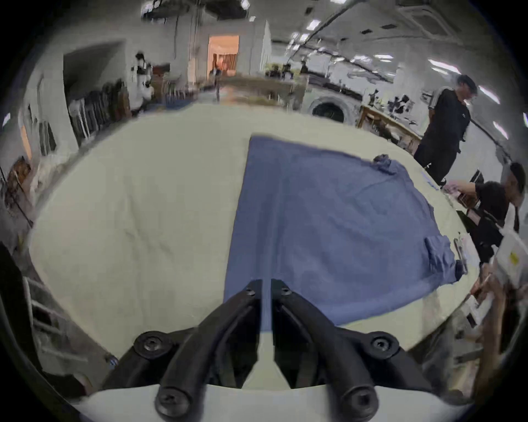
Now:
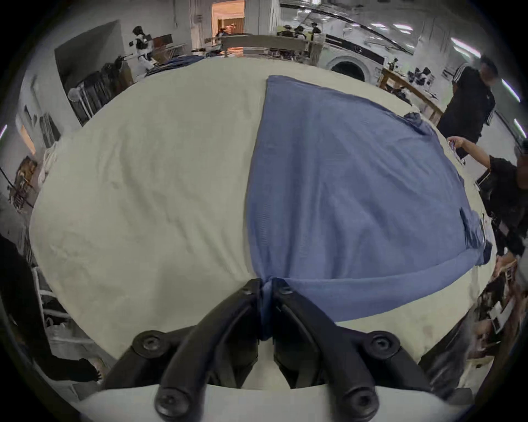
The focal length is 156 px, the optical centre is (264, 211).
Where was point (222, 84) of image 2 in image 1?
[213, 141]
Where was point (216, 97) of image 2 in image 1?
[208, 157]
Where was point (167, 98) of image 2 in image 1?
[164, 150]
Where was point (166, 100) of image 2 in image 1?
[164, 153]
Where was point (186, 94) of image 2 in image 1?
[182, 149]
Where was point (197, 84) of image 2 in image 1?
[190, 137]
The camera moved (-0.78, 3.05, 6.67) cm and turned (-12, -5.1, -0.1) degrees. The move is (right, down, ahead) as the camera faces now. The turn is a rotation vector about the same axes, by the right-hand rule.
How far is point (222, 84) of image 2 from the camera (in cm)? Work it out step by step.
In image 1: (213, 141)
Lens distortion: too large to triangulate
Depth ≈ 28.3 cm
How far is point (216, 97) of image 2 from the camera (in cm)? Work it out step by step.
In image 1: (208, 157)
Lens distortion: too large to triangulate
Depth ≈ 24.2 cm
